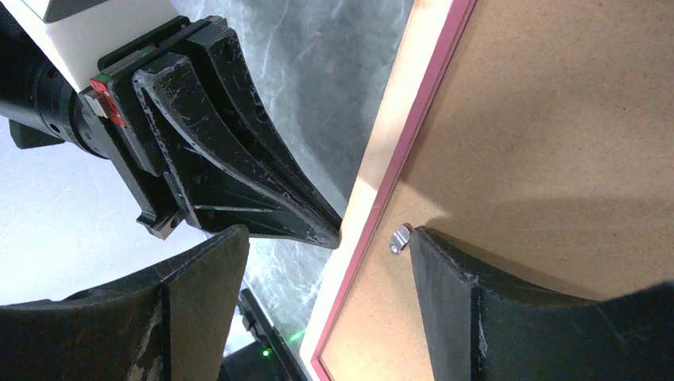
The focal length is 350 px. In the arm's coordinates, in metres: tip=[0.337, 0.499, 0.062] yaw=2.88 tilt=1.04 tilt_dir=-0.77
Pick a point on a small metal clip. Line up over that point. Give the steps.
Small metal clip: pixel (399, 238)
Going straight down, the gripper lands at: (378, 215)
Gap right in the image ≈ 0.010 m
Gap up in the image ≈ -0.010 m
Image right, in the arm's axes = (cos(yaw), sin(yaw)) = (cos(2.88), sin(2.88)) = (-0.966, 0.259)
Image up, in the arm's axes = (-sin(yaw), cos(yaw)) = (-0.259, -0.966)
Move = gap right * image right + gap up * image up = 0.010 * (-0.966, 0.259) + (-0.010) * (-0.259, -0.966) = (-0.007, 0.012) m
Goal = tip + move = (0.337, 0.499) + (-0.007, 0.012) = (0.330, 0.511) m
Length of the move = sqrt((-0.007)^2 + 0.012^2) = 0.014 m
Lined up already (within 0.02 m)? 0.014 < 0.02, so yes
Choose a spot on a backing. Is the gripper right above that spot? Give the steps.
Backing: pixel (557, 118)
Going straight down, the gripper lands at: (378, 215)
Gap right in the image ≈ 0.063 m
Gap up in the image ≈ 0.057 m
Image right, in the arm's axes = (cos(yaw), sin(yaw)) = (cos(2.88), sin(2.88)) = (-0.966, 0.259)
Image up, in the arm's axes = (-sin(yaw), cos(yaw)) = (-0.259, -0.966)
Move = gap right * image right + gap up * image up = 0.063 * (-0.966, 0.259) + 0.057 * (-0.259, -0.966) = (-0.076, -0.039) m
Goal = tip + move = (0.337, 0.499) + (-0.076, -0.039) = (0.261, 0.460) m
Length of the move = sqrt((-0.076)^2 + (-0.039)^2) = 0.085 m
Lined up (within 0.02 m)? 0.085 >= 0.02, so no
